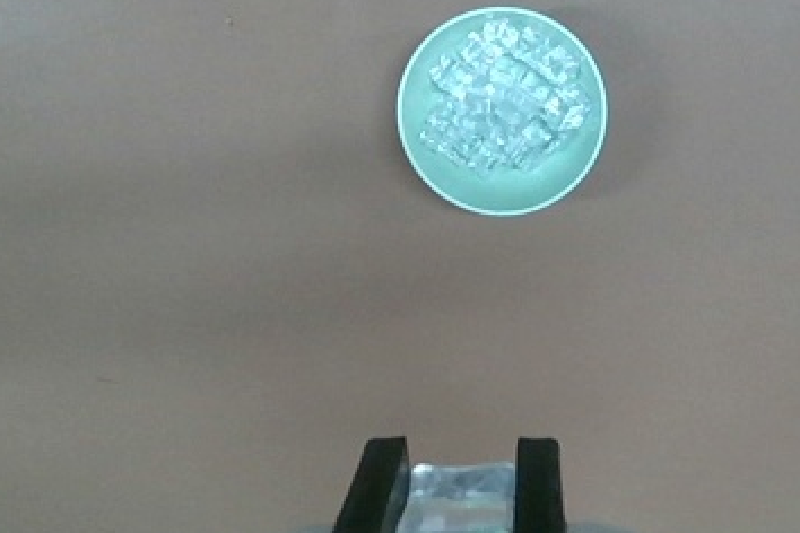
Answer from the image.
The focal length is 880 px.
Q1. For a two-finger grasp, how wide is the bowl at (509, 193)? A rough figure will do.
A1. roughly 138 mm

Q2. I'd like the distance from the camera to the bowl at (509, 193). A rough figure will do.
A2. Depth: 598 mm.

